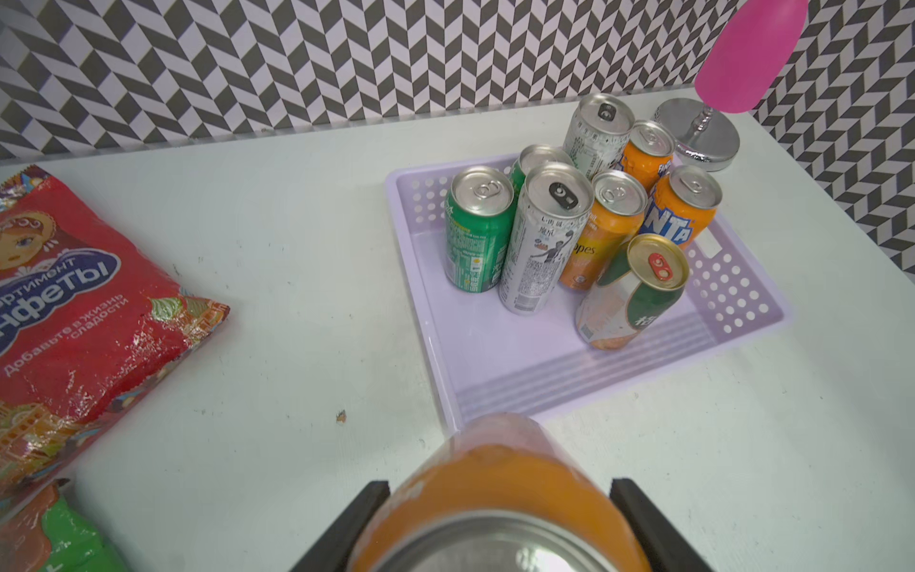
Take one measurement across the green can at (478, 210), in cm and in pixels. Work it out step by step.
Physical span ≈ 12.3 cm
Endpoints: (476, 292), (480, 166)
Span in pixels = √((480 - 476)² + (292 - 166)²) = 126 px
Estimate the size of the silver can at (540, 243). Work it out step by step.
Physical span ≈ 15.0 cm
Endpoints: (517, 313), (568, 165)
Span in pixels = √((568 - 517)² + (313 - 165)²) = 157 px
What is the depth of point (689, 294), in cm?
40.4
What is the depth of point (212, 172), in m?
0.395
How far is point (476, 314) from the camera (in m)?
0.358
